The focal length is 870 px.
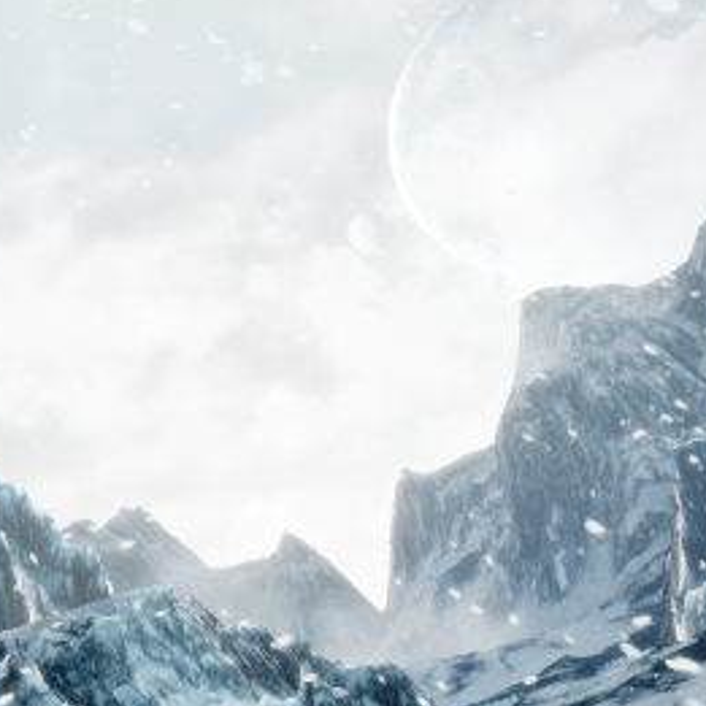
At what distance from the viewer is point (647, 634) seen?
5741 cm

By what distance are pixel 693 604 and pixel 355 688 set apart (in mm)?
30079

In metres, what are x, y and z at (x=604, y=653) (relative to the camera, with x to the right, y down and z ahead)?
(12.90, 15.60, 57.82)

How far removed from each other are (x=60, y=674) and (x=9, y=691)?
1.09 meters

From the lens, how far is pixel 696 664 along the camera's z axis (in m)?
31.1

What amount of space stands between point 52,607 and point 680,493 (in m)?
30.0

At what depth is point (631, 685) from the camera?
3108cm

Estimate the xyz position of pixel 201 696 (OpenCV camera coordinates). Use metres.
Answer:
(-2.25, 4.46, 12.92)

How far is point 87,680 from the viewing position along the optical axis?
12.6 m

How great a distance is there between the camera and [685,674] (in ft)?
99.9

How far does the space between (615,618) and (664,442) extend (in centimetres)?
2461

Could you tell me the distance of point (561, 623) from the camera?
83.8 metres

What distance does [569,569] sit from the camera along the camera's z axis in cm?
8671

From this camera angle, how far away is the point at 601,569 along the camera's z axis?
82.9 m

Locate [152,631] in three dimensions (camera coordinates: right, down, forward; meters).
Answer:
(-3.09, 3.89, 13.55)

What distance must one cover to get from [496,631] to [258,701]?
265ft

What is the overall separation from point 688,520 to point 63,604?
29.0 m

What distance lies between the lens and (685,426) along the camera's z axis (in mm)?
87624
